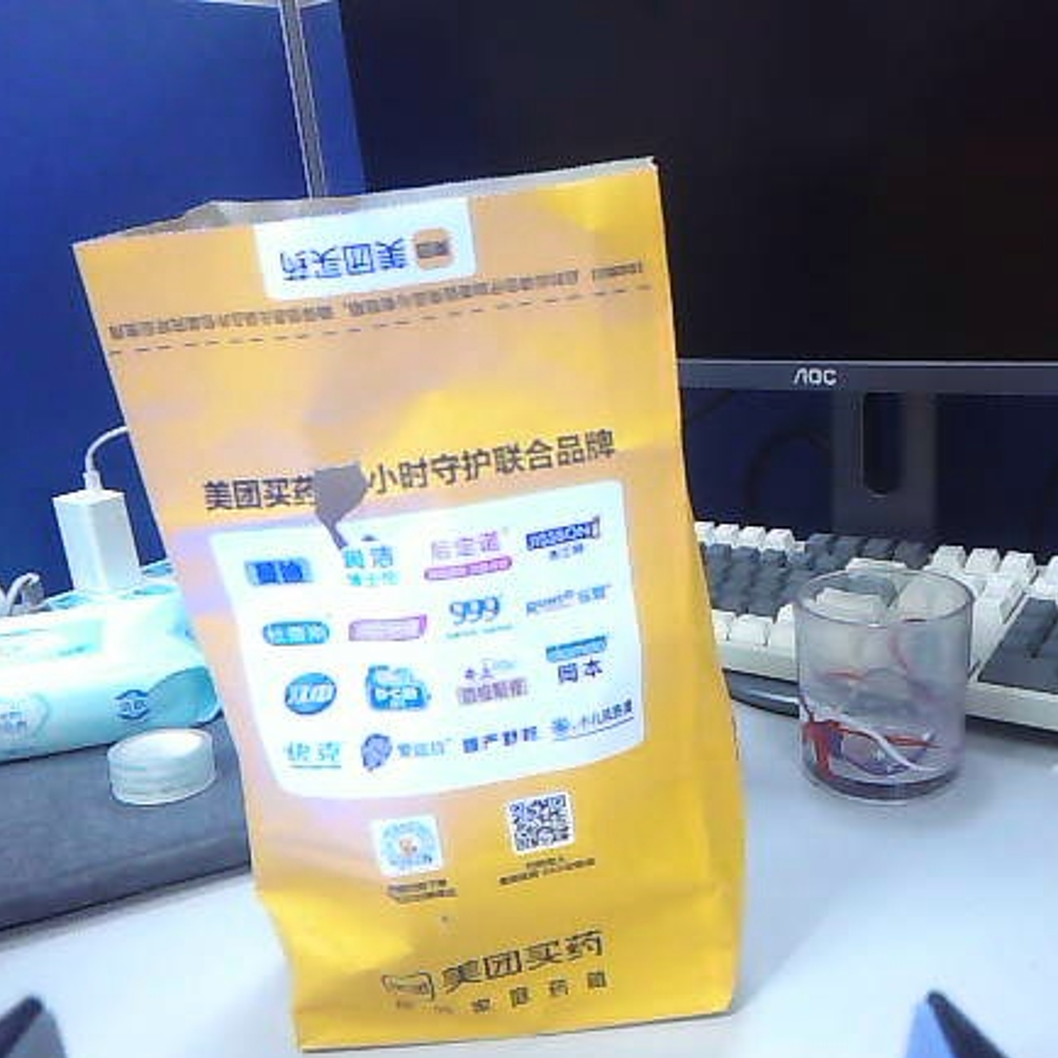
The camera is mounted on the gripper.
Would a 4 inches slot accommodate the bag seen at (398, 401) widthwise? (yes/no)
no
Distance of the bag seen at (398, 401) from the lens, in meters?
0.294
